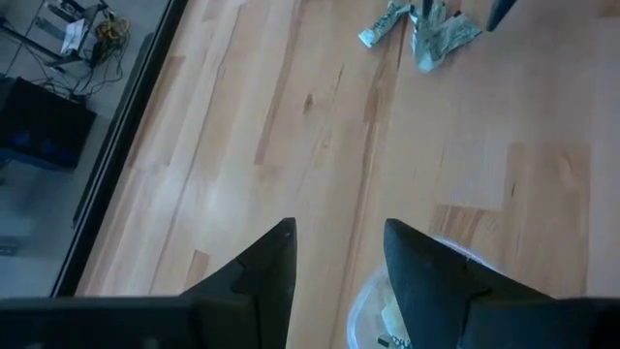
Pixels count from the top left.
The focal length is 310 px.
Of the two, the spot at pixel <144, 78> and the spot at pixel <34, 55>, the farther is the spot at pixel <34, 55>.
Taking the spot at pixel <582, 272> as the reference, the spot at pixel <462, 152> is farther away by 5.0 cm.
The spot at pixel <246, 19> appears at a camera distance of 39.7 cm.
